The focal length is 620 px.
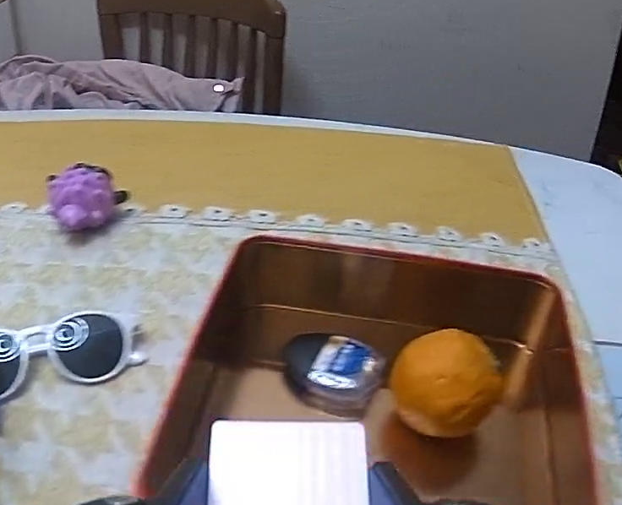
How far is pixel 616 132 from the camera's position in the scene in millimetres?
2476

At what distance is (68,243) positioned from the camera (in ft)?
1.466

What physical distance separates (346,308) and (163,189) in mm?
213

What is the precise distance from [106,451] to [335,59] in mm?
1099

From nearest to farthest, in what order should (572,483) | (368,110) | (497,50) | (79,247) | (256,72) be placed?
(572,483)
(79,247)
(256,72)
(497,50)
(368,110)

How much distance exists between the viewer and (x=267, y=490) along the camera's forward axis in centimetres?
13.0

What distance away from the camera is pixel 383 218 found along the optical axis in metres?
0.486

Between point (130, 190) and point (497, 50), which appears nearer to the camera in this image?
point (130, 190)

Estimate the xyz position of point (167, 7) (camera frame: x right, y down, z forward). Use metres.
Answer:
(-0.275, -0.490, 1.154)

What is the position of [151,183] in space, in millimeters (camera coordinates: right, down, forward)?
(-133, -60, 517)

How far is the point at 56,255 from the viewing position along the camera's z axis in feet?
1.431

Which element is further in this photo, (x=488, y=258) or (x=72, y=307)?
(x=488, y=258)

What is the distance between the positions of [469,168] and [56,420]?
1.354 feet

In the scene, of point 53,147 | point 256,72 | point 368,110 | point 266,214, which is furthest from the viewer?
point 368,110

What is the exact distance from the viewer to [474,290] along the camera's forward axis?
34.9cm

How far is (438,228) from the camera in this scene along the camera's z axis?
1.567 feet

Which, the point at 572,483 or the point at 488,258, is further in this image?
the point at 488,258

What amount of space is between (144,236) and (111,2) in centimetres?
92.0

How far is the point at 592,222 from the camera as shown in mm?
510

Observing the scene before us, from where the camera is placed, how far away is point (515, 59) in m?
1.235

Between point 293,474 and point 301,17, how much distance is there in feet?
3.957

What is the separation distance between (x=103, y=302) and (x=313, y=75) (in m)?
0.989

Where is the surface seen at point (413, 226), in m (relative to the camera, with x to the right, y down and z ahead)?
(0.079, -0.020, 0.479)
